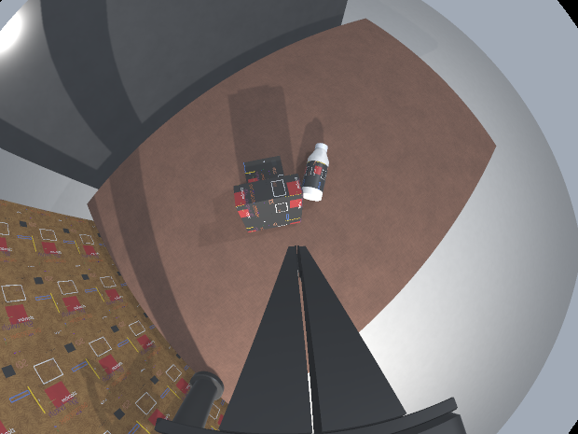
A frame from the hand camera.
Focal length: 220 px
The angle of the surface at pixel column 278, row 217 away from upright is 17°.
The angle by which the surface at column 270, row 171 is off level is 0°.
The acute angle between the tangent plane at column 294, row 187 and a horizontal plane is 17°.
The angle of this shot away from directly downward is 9°.
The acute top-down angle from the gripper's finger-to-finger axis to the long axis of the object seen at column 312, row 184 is 75°.
